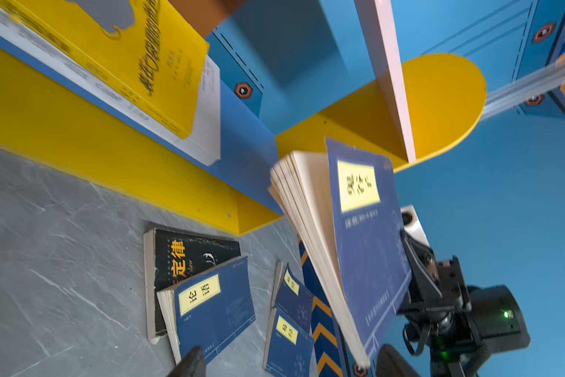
Imagine a barrier running down the right edge of the frame. Which would be nearer to it sideways, the yellow label seen at (357, 176) or the yellow book seen at (130, 40)? Answer in JSON.
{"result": "the yellow label"}
In a horizontally flipped print of this photo, which half, left or right, should you tell a friend to check for the yellow book seen at (130, 40)? Answer in JSON.
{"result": "right"}
In a top-to-bottom list of what's in the photo, would the yellow label seen at (357, 176) be placed after the yellow book seen at (130, 40)? Answer in JSON.
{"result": "yes"}
